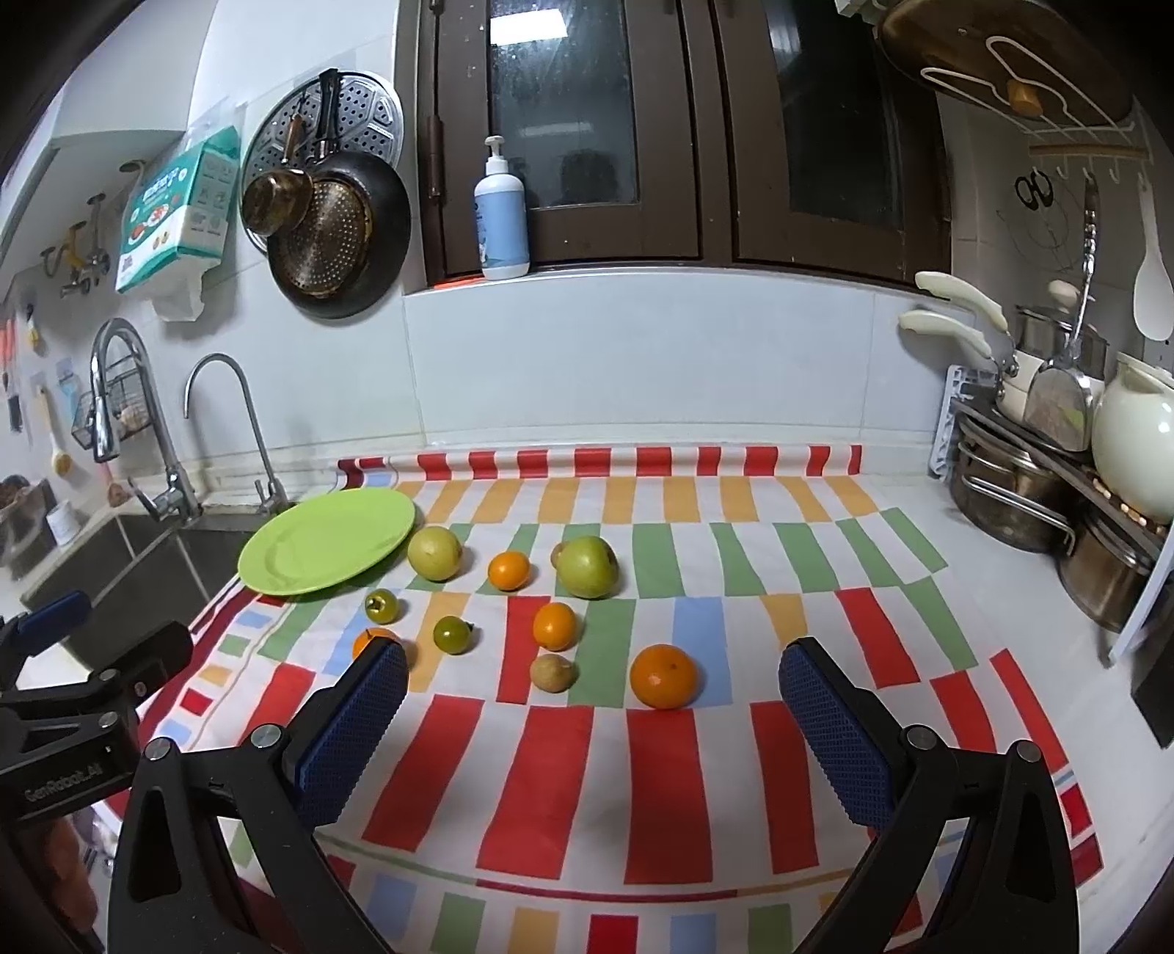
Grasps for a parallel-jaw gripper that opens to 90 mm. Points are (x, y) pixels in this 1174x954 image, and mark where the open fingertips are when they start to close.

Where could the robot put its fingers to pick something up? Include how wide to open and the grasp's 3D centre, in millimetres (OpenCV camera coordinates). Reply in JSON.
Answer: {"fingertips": [[519, 686], [586, 677]], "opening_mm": 45, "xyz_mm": [-26, 116, 282]}

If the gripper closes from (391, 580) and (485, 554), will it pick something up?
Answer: Yes

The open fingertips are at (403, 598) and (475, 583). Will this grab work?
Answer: No

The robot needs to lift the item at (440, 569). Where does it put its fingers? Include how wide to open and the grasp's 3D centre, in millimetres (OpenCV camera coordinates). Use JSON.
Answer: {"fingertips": [[404, 571], [470, 558]], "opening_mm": 63, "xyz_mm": [-140, 53, 389]}

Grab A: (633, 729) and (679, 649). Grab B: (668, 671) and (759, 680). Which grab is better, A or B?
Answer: A

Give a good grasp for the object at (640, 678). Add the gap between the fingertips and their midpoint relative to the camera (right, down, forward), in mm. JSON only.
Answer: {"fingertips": [[614, 685], [711, 691]], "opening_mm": 62, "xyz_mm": [44, 116, 269]}

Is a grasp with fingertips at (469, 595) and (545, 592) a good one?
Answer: No

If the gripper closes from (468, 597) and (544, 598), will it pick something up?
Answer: No

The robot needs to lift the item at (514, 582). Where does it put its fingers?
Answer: [[474, 580], [547, 579]]

